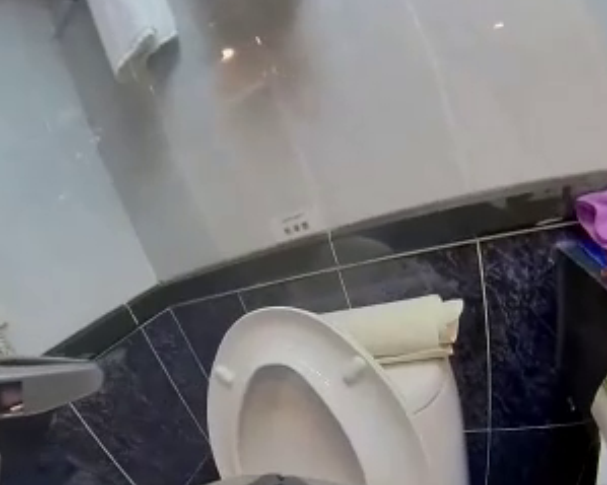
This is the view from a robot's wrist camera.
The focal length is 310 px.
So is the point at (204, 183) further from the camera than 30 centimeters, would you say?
Yes

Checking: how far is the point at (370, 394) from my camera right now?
Maybe 33.3 centimeters.

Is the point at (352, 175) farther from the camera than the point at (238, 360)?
Yes

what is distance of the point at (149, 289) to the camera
Maybe 68.8 centimeters.

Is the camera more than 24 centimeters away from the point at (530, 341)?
Yes

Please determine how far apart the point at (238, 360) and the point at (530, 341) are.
approx 49.2 centimeters

